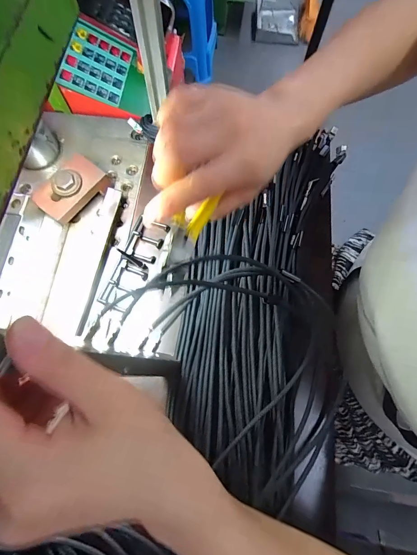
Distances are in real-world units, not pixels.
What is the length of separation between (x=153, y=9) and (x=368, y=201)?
38.9 cm

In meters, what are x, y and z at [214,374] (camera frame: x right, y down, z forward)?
(0.005, 0.090, 0.273)

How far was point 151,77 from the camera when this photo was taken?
0.292m

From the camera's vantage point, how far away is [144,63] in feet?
0.919

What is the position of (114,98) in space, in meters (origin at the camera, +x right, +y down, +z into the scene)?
(-0.142, -0.271, 0.448)

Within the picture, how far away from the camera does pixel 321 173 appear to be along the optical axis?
359 mm

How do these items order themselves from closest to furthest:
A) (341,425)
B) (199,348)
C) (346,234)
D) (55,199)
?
(199,348) → (55,199) → (341,425) → (346,234)

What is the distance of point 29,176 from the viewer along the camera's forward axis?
0.365 metres

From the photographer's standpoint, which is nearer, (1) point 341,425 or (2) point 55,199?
(2) point 55,199

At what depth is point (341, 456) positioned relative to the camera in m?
0.439

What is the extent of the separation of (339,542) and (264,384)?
0.520m

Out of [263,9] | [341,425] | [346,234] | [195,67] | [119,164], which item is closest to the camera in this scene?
[119,164]

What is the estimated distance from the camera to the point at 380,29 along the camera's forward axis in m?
0.253

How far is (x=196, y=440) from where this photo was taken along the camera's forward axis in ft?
0.814

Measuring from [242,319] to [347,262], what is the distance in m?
0.258

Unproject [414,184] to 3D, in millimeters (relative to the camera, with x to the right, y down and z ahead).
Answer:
(158, -71, 226)

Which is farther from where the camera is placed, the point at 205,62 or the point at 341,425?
the point at 205,62

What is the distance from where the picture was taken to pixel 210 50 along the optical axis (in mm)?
1531

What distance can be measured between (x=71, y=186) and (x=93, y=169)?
3.2 cm

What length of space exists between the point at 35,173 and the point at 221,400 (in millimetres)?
345

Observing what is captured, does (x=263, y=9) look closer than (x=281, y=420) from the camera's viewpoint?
No

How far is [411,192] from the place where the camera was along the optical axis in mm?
229

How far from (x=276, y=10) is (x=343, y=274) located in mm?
1937
